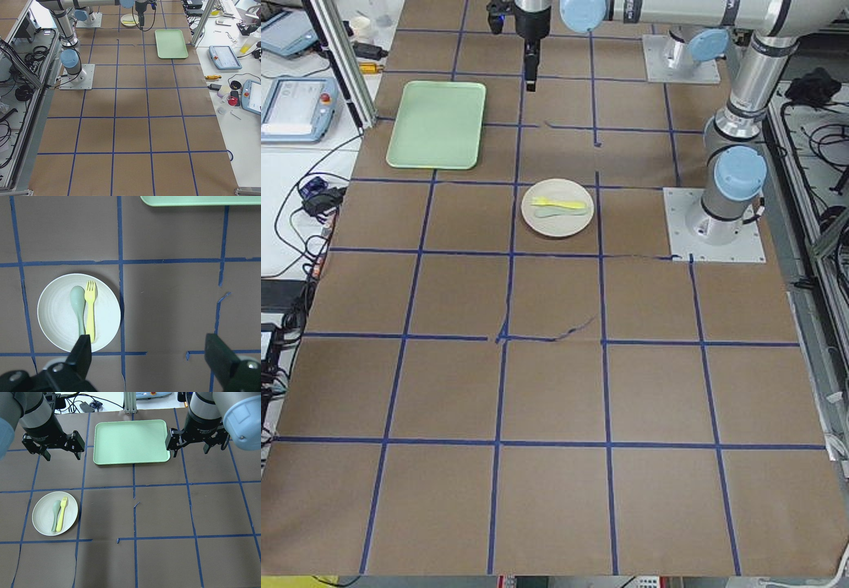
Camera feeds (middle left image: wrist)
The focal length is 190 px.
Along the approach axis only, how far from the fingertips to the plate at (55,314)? 30.1 centimeters
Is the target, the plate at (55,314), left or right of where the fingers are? Left
